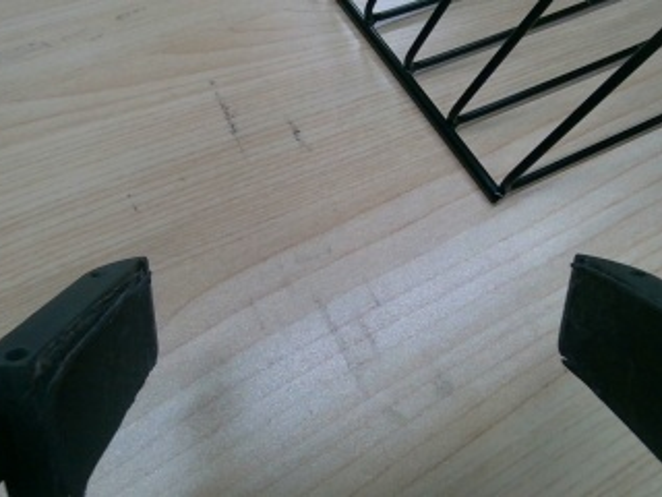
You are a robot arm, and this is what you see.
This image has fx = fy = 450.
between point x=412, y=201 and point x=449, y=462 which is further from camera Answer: Point x=412, y=201.
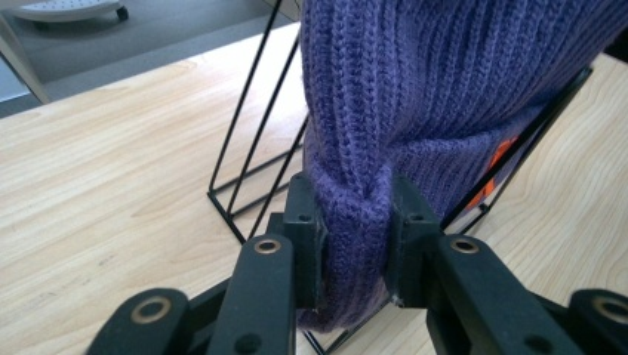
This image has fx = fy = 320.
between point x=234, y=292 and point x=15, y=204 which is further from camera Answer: Point x=15, y=204.
